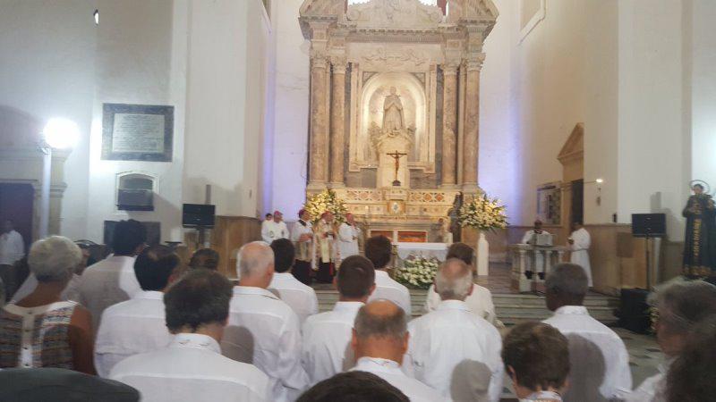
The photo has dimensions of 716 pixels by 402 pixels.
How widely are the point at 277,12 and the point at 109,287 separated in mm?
15546

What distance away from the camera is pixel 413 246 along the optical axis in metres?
12.5

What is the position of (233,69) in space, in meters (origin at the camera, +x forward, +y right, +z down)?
(12.40, -2.63, -2.78)

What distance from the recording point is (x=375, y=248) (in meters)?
5.04

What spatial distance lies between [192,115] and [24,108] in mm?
3429

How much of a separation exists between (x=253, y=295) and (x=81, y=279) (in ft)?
6.54

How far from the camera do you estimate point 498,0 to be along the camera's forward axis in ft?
64.2

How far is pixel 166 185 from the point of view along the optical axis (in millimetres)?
11664

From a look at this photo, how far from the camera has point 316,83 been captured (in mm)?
17828

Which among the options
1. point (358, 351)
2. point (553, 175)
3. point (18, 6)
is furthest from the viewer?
point (553, 175)

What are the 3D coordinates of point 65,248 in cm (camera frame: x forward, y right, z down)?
(312, -155, 25)

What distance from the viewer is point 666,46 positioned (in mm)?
11523

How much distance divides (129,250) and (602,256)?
9568mm

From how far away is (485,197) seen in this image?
16703mm

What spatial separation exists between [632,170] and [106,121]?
10302mm

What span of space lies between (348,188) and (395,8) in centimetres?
600

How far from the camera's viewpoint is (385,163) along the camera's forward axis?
1764cm

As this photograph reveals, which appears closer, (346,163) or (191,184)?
(191,184)

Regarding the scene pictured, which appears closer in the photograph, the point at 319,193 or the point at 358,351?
the point at 358,351

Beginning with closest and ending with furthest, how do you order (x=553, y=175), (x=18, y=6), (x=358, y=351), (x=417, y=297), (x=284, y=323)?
(x=358, y=351) < (x=284, y=323) < (x=417, y=297) < (x=18, y=6) < (x=553, y=175)

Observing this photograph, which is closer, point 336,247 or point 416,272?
point 416,272

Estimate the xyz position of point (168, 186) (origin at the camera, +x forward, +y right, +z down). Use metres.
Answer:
(11.67, -3.75, -0.29)

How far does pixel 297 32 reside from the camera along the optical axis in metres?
18.8
